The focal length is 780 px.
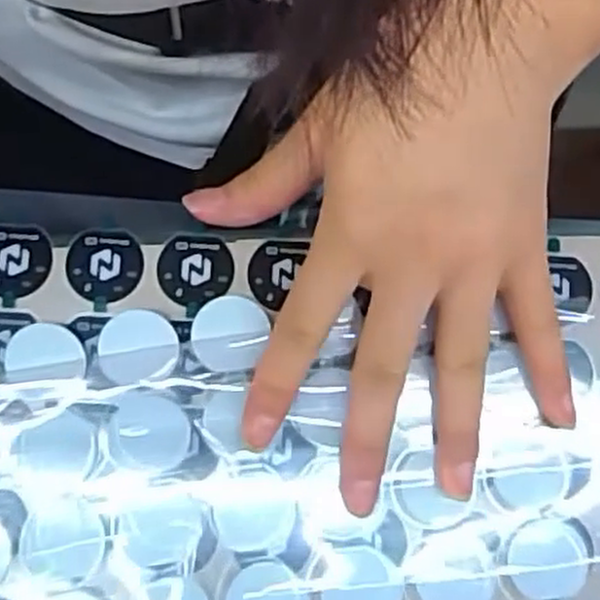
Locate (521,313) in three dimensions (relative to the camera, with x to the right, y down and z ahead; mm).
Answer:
(68, 4, 238)

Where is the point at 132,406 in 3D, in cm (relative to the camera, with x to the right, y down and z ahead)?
(-5.3, 3.3, 24.7)

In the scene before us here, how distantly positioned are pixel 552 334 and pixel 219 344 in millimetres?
104

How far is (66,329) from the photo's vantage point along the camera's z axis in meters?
0.246

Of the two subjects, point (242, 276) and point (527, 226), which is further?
point (242, 276)

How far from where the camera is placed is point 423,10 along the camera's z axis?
0.145 meters

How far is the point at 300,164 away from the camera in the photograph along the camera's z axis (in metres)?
0.238

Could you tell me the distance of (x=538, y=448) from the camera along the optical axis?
24.4 centimetres

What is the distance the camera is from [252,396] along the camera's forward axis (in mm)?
240

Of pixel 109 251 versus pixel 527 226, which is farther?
pixel 109 251

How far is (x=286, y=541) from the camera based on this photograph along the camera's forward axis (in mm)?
241

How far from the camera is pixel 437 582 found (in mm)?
241

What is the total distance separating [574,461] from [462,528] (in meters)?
0.041

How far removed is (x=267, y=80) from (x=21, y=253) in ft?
0.372

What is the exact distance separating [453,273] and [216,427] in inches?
3.43

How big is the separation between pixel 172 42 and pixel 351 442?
0.160 m

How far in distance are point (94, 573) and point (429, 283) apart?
0.132 m

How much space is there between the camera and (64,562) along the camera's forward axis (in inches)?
9.41

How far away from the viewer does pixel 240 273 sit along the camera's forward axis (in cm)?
25.1

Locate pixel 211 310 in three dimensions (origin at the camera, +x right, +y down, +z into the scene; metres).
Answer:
(-0.028, 0.003, 0.248)
